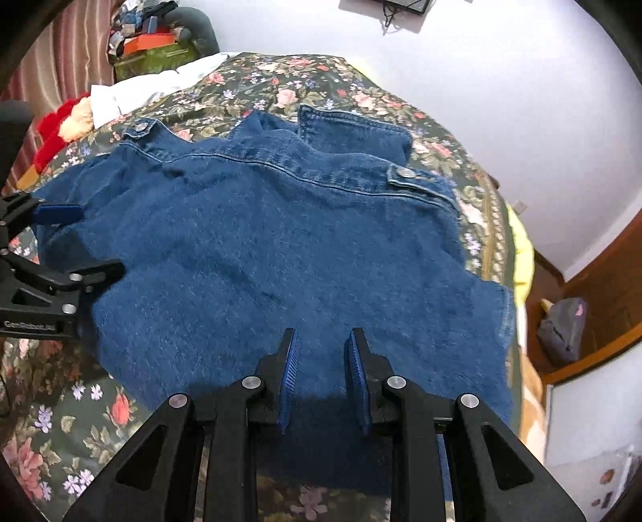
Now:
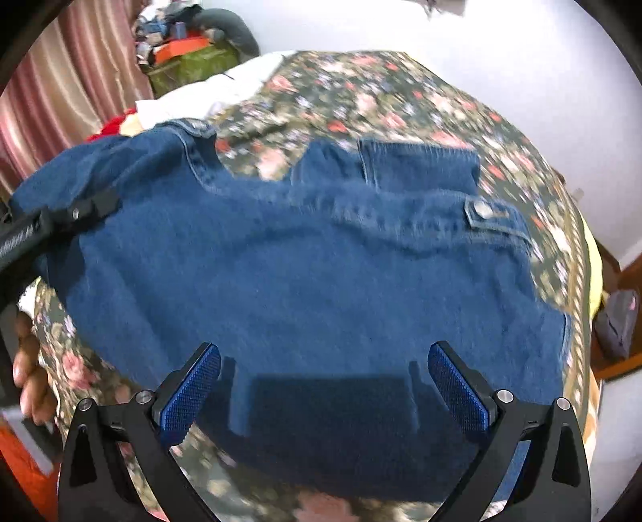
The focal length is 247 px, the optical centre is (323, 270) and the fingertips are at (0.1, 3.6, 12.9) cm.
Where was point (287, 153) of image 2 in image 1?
[193, 132]
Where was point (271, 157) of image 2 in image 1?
[183, 136]
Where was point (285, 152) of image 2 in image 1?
[192, 132]
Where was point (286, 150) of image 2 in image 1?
[194, 130]
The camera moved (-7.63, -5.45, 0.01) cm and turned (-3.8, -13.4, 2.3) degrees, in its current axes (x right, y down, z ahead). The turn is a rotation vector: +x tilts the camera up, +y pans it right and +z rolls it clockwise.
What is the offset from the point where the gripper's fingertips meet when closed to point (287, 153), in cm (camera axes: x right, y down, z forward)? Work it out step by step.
Same point in image 1: (193, 132)
Lens distortion: too large to triangulate
Depth ≈ 29.3 cm
Right of the camera ≈ -4.7 cm
Down from the camera ≈ -15.2 cm
From the fingertips = (right, down, depth) - fingertips = (-4.7, -15.2, 29.3) - (0.1, 3.6, 12.9) = (-4.8, -18.8, 16.4) cm
Between the fingers? no
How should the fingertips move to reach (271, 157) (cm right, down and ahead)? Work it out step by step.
Same point in image 1: (183, 136)
Lens distortion: too large to triangulate
Depth ≈ 30.0 cm
Right of the camera ≈ -6.9 cm
Down from the camera ≈ -15.1 cm
From the fingertips = (right, down, depth) - fingertips = (-6.9, -15.1, 30.0) - (0.1, 3.6, 12.9) = (-7.0, -18.7, 17.1) cm
Between the fingers? no
